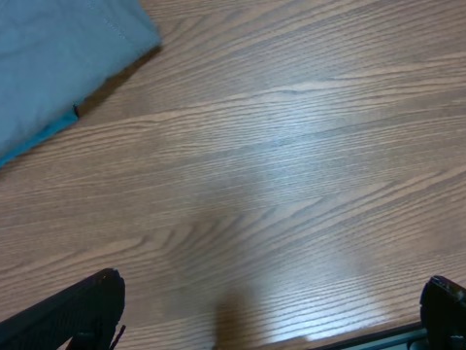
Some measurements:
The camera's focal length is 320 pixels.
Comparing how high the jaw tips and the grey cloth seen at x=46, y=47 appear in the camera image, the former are lower.
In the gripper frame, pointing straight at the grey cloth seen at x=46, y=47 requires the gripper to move up.
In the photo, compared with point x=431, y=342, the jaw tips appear higher.
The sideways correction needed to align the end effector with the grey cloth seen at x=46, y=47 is 10.1 inches left.
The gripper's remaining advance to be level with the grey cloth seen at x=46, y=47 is 12.1 inches.
